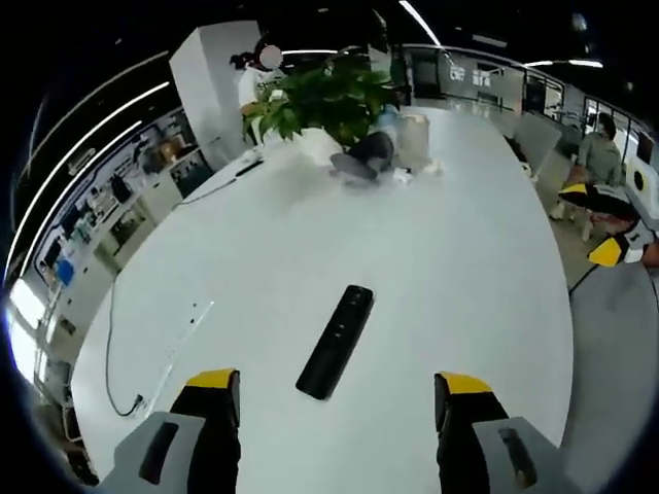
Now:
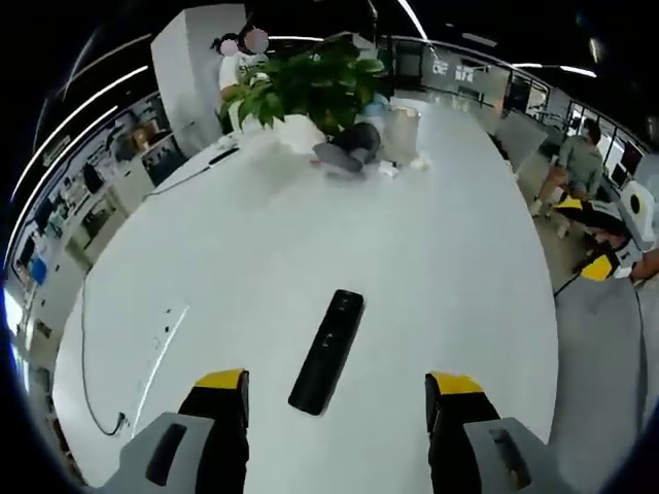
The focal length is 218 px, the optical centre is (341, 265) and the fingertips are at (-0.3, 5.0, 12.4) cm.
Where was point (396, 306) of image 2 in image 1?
[405, 301]
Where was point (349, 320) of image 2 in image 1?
[359, 313]
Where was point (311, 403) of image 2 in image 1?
[319, 388]
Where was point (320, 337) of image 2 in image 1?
[331, 328]
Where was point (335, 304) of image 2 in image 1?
[346, 298]
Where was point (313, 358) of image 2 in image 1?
[323, 347]
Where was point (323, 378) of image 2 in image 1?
[332, 365]
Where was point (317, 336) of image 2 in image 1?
[328, 327]
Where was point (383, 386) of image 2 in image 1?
[390, 376]
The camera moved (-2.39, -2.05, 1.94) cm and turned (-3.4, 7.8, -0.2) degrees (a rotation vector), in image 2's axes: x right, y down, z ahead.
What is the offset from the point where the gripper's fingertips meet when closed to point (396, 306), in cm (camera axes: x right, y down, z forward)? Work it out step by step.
In image 1: (405, 301)
Lens distortion: small
Without the rotation = (405, 301) rotated by (3.4, -7.8, 0.2) degrees = (373, 287)
Parallax in x = 373 - 396 = -23 px
Pixels from centre = 373 - 341 = 32 px
Depth = (focal length * move right - pixels from centre * move ahead) / parallax = (218 * (-2.39) - 32 * 1.94) / (-23) = (-521.02 - 62.08) / (-23) = -583.1 / (-23) = 25.4 cm
Right of the camera ~ 6.6 cm
Down from the camera ~ 4.9 cm
Offset = (right, down, depth) - fingertips = (6.6, 4.9, 25.4) - (-0.3, 5.0, 12.4) = (6.9, -0.1, 13.0) cm
Would the fingertips close on that exact spot? no
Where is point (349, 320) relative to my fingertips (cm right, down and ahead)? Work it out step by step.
In image 1: (359, 313)
Lens distortion: small
Without the rotation = (359, 313) rotated by (3.4, -7.8, 0.2) degrees = (329, 300)
Parallax in x = 329 - 349 = -20 px
Pixels from centre = 329 - 341 = -12 px
Depth = (focal length * move right - pixels from centre * move ahead) / parallax = (218 * (-2.39) - (-12) * 1.94) / (-20) = (-521.02 - (-23.28)) / (-20) = -497.74 / (-20) = 24.9 cm
Right of the camera ~ 0.9 cm
Down from the camera ~ 6.5 cm
Offset = (right, down, depth) - fingertips = (0.9, 6.5, 24.9) - (-0.3, 5.0, 12.4) = (1.2, 1.5, 12.5) cm
Would the fingertips close on that exact spot? no
